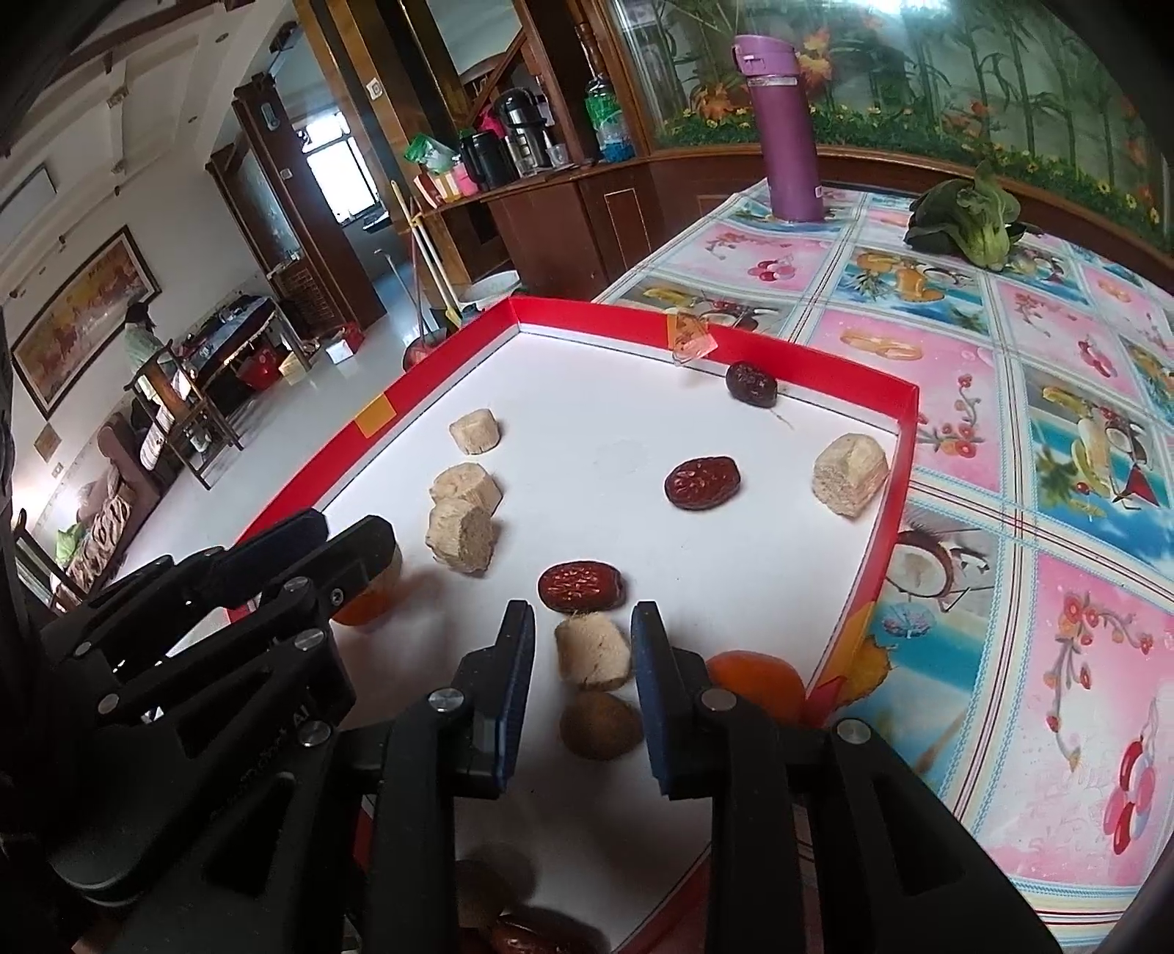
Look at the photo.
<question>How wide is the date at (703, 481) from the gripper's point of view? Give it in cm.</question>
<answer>Side to side, the width of the date at (703, 481) is about 2.0 cm.</answer>
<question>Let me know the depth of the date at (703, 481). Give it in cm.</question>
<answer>Looking through the camera, the date at (703, 481) is about 16.5 cm away.</answer>
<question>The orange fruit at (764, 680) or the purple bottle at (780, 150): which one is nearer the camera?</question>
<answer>Comparing the orange fruit at (764, 680) with the purple bottle at (780, 150), the nearer to the camera is the orange fruit.</answer>
